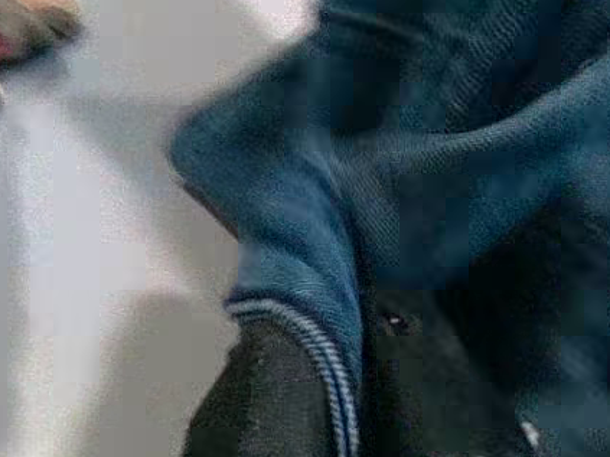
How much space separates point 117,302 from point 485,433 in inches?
4.11

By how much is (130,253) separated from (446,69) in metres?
0.092

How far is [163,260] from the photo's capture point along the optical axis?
155 millimetres

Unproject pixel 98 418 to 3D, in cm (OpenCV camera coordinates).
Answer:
(-4.3, 4.0, 11.9)

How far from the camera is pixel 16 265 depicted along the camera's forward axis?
14.4 centimetres

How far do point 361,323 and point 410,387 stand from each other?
0.045ft

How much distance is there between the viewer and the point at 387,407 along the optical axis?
0.065 m

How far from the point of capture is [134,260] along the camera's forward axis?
0.153m

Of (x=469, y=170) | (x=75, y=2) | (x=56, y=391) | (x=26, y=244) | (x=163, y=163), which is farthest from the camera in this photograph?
(x=75, y=2)

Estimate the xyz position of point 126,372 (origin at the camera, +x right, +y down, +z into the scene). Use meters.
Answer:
(-0.040, 0.032, 0.128)

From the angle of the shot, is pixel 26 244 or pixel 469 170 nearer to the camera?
pixel 469 170

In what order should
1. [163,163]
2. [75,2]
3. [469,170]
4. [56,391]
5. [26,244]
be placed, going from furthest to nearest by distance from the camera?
[75,2]
[163,163]
[26,244]
[56,391]
[469,170]

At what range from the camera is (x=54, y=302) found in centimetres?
13.8

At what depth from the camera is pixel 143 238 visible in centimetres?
16.0

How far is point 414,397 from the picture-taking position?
0.209ft

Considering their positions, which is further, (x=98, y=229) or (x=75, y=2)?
(x=75, y=2)

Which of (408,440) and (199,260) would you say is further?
(199,260)

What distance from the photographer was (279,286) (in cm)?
7.9

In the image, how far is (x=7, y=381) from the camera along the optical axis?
120 millimetres

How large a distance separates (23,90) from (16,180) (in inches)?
1.95

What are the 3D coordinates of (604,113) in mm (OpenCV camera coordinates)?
(47, -18, 94)

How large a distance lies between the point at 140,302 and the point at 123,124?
0.078 m
